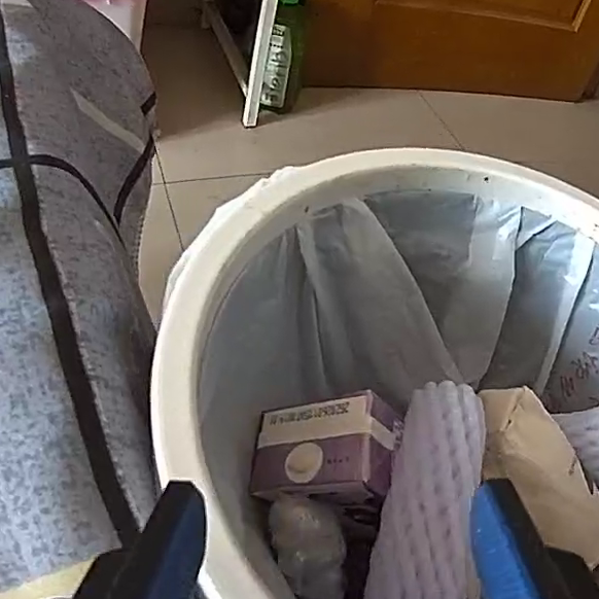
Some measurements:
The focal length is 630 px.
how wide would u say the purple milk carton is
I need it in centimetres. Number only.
3.7

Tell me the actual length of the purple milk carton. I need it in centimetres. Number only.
5.3

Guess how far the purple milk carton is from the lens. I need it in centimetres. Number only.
22.4

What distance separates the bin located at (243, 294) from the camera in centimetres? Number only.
21.5

